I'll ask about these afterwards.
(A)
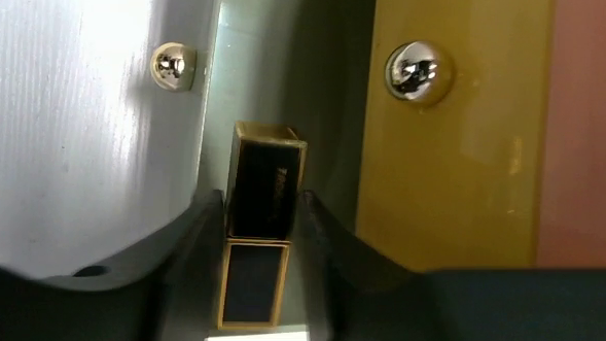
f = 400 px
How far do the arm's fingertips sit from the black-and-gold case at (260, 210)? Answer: 1.2 cm.
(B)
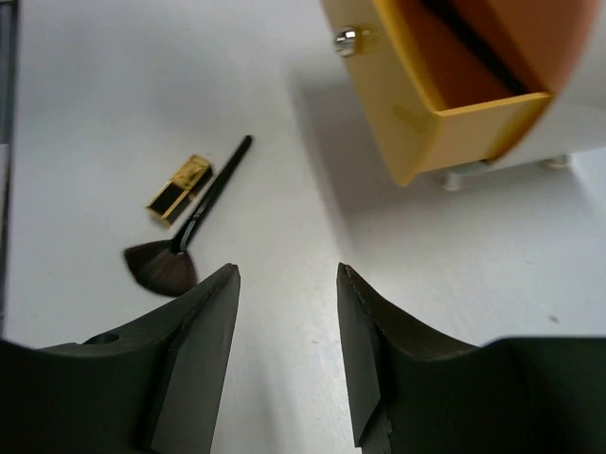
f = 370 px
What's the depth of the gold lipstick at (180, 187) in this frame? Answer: 36.0 cm.
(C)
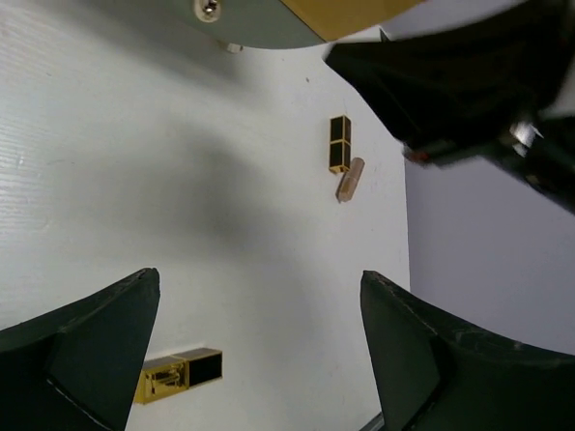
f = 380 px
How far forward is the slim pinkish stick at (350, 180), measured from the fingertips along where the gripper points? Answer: 31.9 cm.
